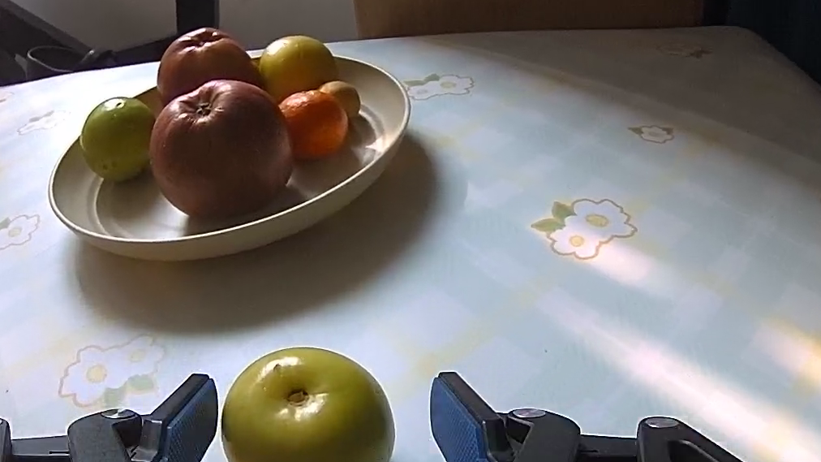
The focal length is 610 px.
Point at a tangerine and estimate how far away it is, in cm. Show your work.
Location: (316, 120)
Edges: (307, 91), (326, 155)
Size in pixels = √((326 − 307)² + (155 − 91)²) = 67 px
Physical size ≈ 3.4 cm
Distance = focal length × physical size / size in pixels = 610 × 3.4 / 67 = 31.0 cm
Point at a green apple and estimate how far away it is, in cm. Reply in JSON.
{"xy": [307, 432], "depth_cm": 12.5}
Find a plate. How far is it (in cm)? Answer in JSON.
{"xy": [127, 219], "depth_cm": 30.2}
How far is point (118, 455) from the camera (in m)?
0.082
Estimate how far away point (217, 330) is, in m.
0.234
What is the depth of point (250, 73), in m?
0.336
